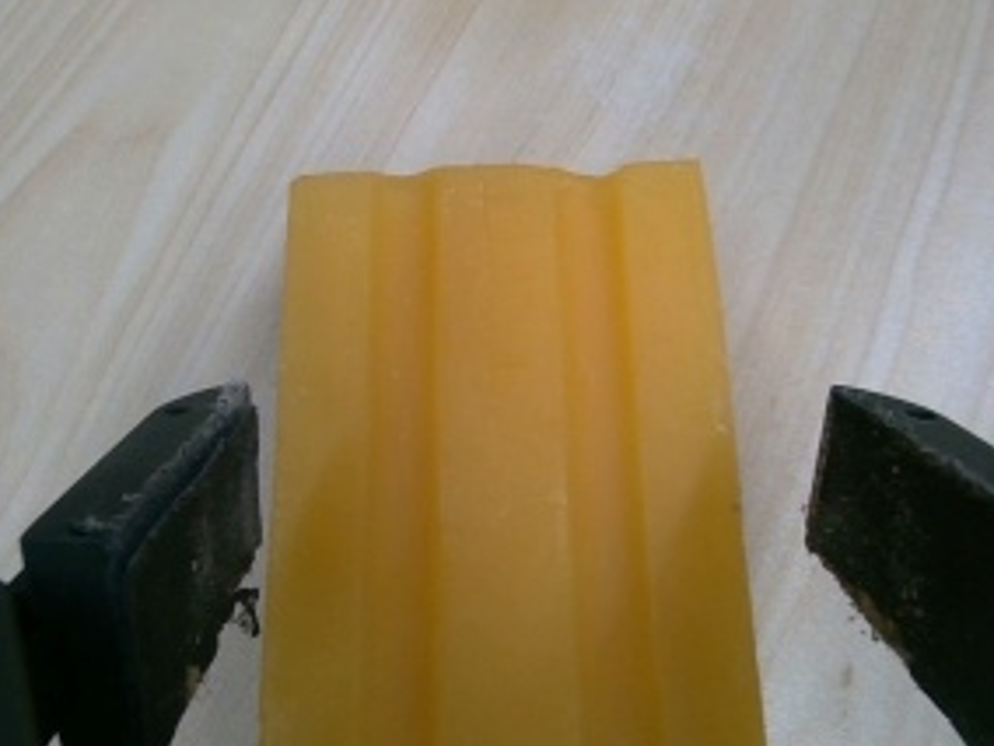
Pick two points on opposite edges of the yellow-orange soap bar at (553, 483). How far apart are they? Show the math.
Real size ≈ 6.8 cm
Edge pixels: (278, 483), (736, 483)
Size in pixels = 736 - 278 = 458 px
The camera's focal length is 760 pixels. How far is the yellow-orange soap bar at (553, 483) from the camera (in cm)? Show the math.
Distance = focal length · real size / size in pixels = 760 · 6.8 / 458 = 11.3 cm
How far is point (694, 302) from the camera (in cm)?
11.9
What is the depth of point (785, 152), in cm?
16.1
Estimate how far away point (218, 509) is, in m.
0.082
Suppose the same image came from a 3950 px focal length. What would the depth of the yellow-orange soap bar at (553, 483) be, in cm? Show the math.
Distance = focal length · real size / size in pixels = 3950 · 6.8 / 458 = 58.6 cm
